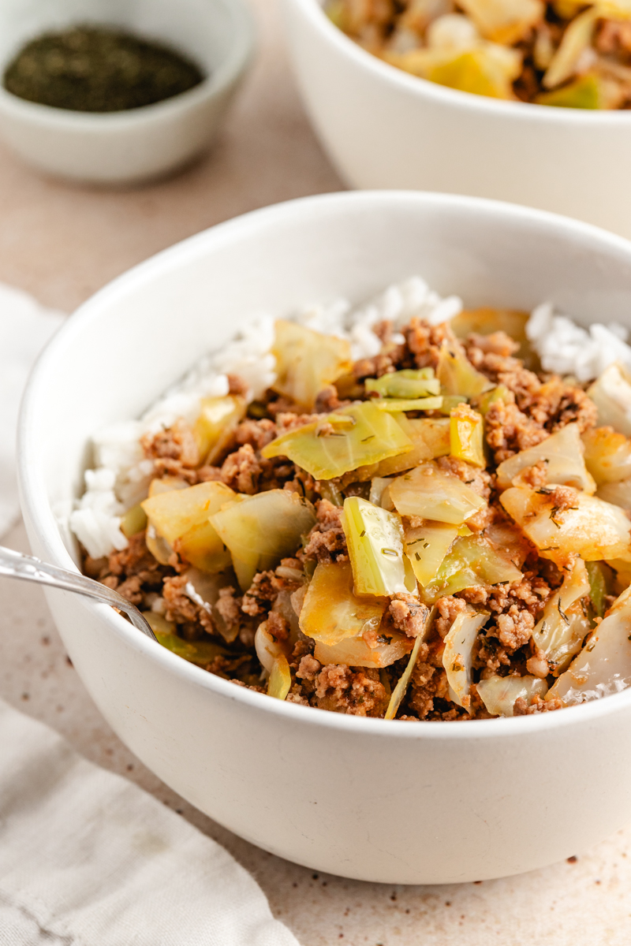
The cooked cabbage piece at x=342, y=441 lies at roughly 16 in from the camera.
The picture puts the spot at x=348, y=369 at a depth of 18 in.
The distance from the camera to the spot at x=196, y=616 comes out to 16 in.
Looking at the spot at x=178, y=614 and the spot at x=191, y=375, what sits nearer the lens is the spot at x=178, y=614.
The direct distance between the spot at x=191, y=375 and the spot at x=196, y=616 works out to 4 in.
